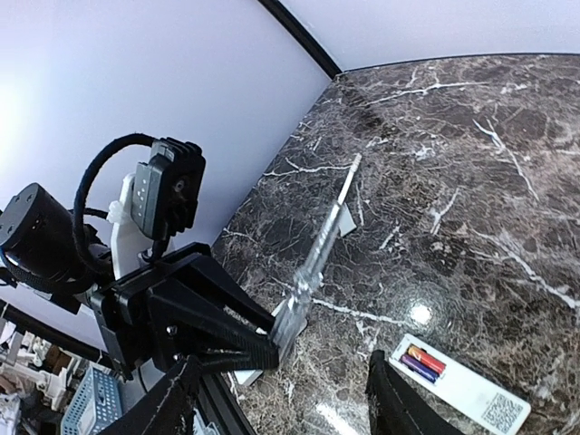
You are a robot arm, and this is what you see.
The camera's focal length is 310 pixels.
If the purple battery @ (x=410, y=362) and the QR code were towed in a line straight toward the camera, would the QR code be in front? yes
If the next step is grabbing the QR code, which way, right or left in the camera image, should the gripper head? right
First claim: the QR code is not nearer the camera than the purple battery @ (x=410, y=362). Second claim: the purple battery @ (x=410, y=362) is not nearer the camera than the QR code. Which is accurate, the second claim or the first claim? the second claim
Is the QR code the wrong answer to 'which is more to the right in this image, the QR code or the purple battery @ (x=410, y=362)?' no
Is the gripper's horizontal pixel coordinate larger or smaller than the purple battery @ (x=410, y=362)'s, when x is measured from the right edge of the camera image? larger
